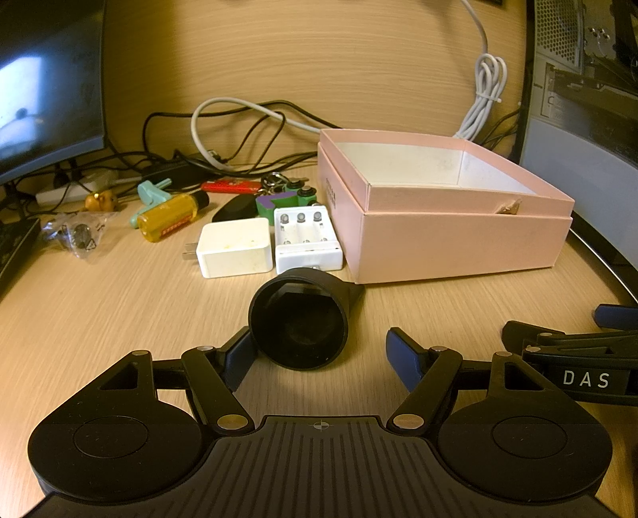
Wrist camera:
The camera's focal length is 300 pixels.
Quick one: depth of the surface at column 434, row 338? roughly 0.162 m
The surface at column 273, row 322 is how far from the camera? roughly 0.137 m
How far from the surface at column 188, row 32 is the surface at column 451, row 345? roughly 0.485 m
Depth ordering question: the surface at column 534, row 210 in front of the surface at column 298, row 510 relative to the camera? no
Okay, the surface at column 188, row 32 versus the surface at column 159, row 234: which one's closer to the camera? the surface at column 159, row 234
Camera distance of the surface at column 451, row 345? roughly 0.157 m
